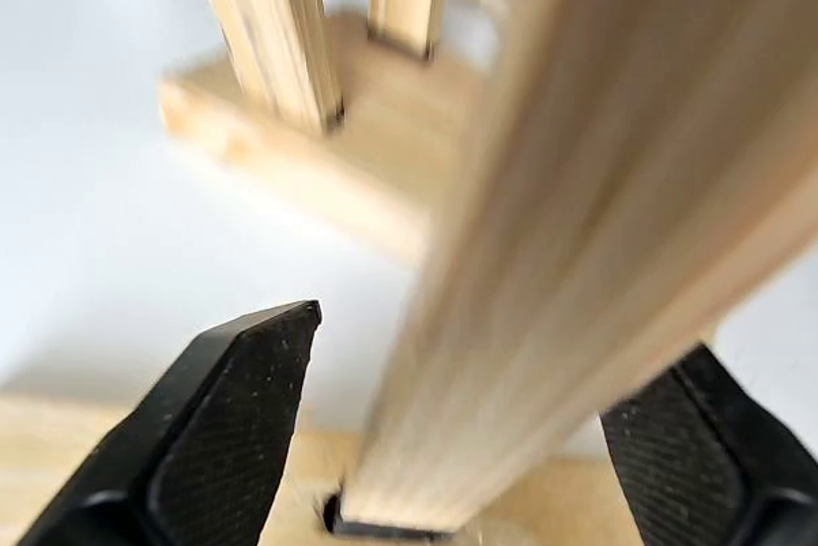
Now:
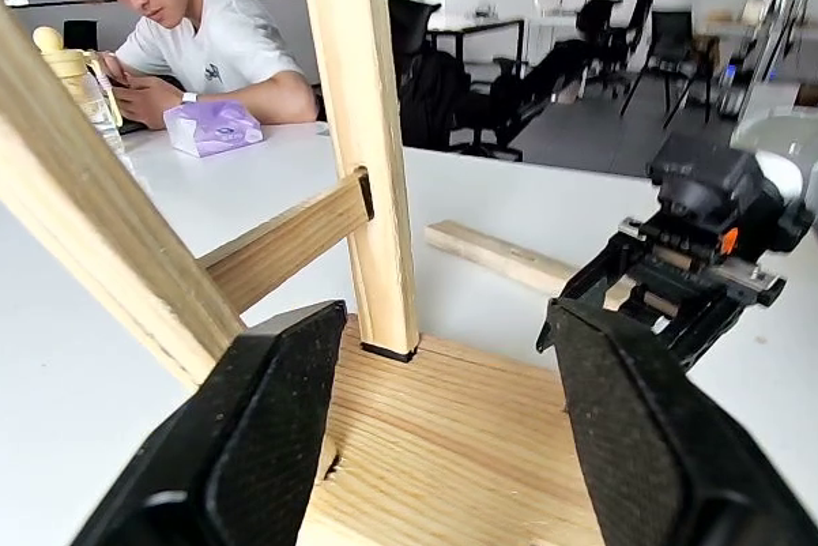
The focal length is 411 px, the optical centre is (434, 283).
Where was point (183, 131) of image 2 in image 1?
out of view
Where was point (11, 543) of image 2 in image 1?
out of view
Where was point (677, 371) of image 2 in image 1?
on the gripper
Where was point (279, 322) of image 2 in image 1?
on the gripper
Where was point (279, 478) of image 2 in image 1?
on the gripper
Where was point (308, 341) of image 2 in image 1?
on the gripper
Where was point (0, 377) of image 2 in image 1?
out of view
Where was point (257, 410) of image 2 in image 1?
on the gripper
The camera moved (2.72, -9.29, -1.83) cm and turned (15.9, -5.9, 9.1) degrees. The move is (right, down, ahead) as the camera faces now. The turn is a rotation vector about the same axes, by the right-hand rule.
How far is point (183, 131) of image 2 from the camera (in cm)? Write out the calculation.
Same point in image 1: out of view, so can't triangulate
Depth ≈ 66.5 cm
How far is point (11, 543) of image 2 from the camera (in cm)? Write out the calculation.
Same point in image 1: out of view, so can't triangulate
Depth ≈ 19.0 cm
